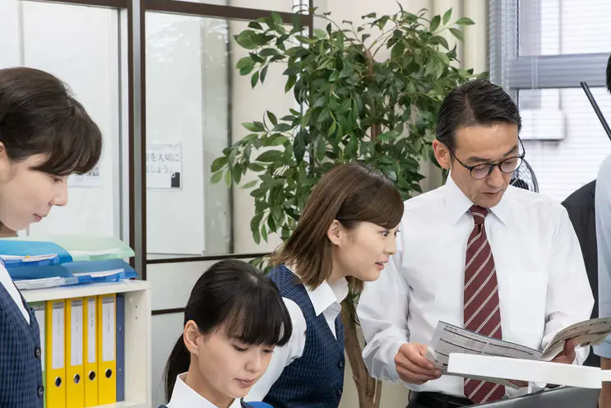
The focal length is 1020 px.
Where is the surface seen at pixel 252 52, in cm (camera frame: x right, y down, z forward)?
(-20, -57, 386)

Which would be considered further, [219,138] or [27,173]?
[219,138]

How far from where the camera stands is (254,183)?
3.64 m

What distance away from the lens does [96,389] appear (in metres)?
3.23

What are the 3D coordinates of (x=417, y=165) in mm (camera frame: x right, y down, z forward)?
(383, -131, 3484)

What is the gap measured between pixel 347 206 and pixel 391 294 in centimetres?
27

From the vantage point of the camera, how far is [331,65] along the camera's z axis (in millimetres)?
3458

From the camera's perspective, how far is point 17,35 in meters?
3.45

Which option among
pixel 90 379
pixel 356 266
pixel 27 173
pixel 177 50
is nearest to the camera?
pixel 27 173

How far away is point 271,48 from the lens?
3560 millimetres

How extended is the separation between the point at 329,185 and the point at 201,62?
194 cm

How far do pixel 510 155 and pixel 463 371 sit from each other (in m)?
0.91

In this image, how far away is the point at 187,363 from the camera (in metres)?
1.94

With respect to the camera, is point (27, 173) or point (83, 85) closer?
point (27, 173)

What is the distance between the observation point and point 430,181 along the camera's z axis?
4.06 m

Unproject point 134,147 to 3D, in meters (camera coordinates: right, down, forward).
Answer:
(-0.61, -0.20, 3.70)

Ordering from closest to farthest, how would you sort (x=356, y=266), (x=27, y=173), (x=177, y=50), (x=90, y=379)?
1. (x=27, y=173)
2. (x=356, y=266)
3. (x=90, y=379)
4. (x=177, y=50)

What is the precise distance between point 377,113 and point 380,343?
1.57 meters

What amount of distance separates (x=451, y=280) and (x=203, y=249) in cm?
188

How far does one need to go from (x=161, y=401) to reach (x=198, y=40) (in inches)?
53.2

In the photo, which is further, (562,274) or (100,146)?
(562,274)

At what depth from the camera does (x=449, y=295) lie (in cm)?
218

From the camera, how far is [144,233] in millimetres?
3708
